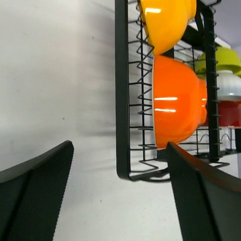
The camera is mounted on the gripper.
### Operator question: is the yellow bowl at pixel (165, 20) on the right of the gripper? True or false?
True.

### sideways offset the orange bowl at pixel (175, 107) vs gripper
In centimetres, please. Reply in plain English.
Maybe 5.5 centimetres to the right.

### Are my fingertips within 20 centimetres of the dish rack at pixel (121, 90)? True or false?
True.

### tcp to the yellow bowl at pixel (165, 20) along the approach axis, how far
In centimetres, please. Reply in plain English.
The yellow bowl at pixel (165, 20): 13.5 centimetres.

